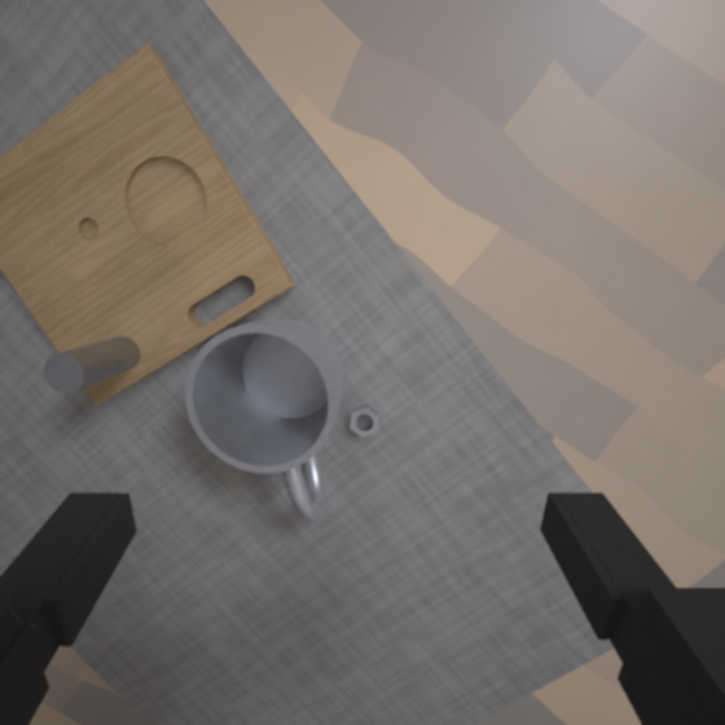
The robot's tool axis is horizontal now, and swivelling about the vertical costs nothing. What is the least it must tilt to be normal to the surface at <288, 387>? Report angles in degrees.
90
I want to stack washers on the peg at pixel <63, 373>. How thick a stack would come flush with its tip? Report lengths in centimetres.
5
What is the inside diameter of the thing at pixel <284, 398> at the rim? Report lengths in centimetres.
6
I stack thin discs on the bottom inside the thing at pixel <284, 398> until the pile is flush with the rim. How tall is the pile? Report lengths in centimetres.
6
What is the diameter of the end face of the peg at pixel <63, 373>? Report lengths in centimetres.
2
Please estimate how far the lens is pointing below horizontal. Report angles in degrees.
77
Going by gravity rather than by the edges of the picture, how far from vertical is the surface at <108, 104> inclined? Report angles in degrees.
90
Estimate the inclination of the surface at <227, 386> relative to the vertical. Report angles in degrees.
7
